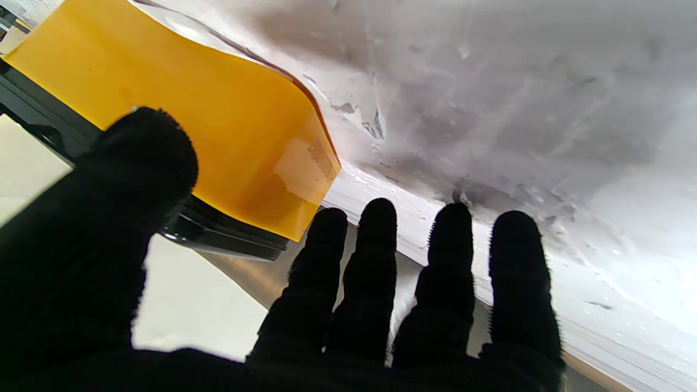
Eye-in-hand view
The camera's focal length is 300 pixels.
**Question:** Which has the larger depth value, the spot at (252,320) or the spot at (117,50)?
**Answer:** spot at (252,320)

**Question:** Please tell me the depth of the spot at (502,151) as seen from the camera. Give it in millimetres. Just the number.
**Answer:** 90

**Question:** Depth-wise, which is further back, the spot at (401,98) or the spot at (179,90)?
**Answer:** spot at (179,90)

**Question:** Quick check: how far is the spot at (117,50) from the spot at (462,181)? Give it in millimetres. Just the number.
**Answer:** 166

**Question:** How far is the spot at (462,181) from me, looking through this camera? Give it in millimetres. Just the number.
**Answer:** 123

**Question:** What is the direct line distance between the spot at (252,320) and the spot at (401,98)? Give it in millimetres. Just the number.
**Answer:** 460

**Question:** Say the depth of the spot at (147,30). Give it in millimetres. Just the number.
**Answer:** 137

